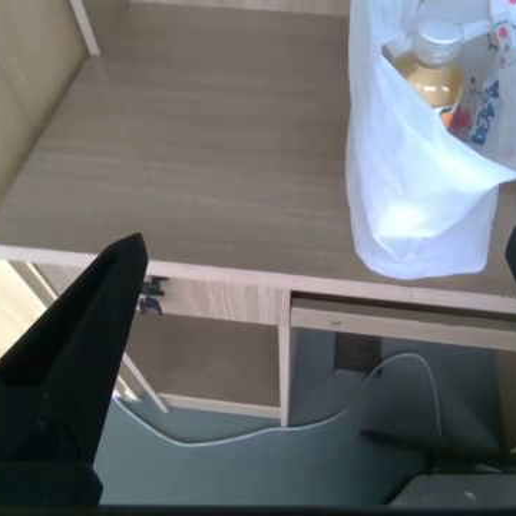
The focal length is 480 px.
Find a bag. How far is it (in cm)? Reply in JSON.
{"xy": [426, 174], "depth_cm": 30.6}
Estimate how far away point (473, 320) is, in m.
0.51
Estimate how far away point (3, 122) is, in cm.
51.1
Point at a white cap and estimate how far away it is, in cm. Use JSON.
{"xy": [439, 36], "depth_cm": 36.6}
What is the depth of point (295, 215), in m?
0.48
